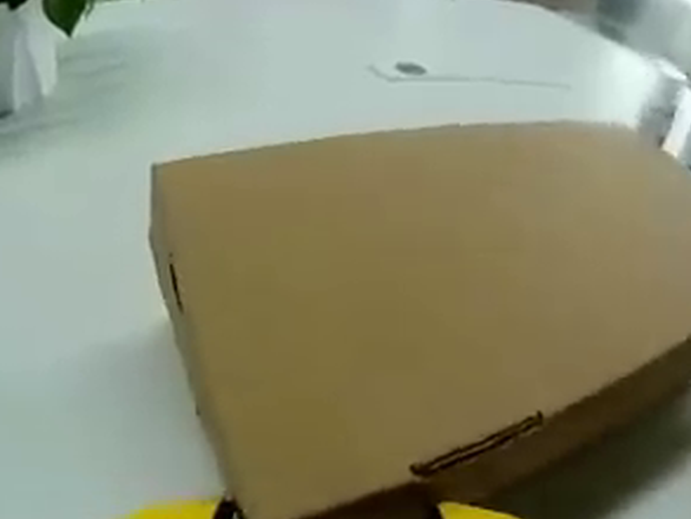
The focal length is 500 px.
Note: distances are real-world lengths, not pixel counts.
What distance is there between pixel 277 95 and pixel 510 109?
0.255 m

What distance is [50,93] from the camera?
18.72 inches

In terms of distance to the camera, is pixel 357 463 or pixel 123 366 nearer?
pixel 357 463

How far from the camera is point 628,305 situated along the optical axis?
0.154 m

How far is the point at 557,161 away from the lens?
22.0 cm

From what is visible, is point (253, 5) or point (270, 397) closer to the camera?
point (270, 397)

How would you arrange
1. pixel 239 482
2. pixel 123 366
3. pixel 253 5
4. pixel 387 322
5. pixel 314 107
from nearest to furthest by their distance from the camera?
pixel 239 482, pixel 387 322, pixel 123 366, pixel 314 107, pixel 253 5

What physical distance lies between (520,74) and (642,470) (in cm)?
56.2

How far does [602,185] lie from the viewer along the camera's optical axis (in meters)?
0.211

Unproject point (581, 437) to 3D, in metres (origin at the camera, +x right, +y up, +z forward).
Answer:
(0.083, -0.062, 0.152)

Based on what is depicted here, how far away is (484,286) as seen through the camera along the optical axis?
15.3 centimetres

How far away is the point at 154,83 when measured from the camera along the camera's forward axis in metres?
0.495

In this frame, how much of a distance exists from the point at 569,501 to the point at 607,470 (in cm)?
2.9

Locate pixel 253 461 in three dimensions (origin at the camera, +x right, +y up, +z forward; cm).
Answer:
(-2.1, -4.6, 10.5)

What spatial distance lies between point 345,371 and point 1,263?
26.8 centimetres

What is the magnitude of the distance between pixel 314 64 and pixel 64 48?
1.283 feet

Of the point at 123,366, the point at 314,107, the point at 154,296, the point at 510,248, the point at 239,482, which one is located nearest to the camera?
the point at 239,482

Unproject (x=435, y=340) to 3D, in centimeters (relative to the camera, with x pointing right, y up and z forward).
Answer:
(2.5, -2.2, 13.5)

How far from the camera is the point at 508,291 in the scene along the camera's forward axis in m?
0.153

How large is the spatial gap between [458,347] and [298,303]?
0.047 m

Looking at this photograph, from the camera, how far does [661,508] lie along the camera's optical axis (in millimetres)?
184

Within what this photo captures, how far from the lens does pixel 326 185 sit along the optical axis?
7.21 inches

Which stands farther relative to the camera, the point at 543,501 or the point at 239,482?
the point at 543,501
